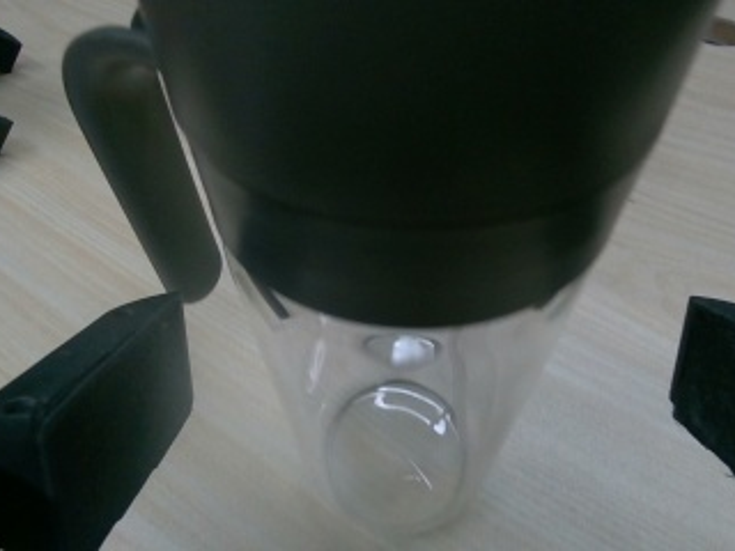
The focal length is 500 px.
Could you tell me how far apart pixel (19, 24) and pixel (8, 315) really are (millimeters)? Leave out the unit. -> 287
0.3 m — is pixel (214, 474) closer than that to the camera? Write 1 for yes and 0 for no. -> 1
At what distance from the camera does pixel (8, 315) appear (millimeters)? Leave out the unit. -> 203
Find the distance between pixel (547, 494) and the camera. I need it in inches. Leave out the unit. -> 6.1
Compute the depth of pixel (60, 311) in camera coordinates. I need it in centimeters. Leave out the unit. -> 20.4
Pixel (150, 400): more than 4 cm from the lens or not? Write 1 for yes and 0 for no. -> 1
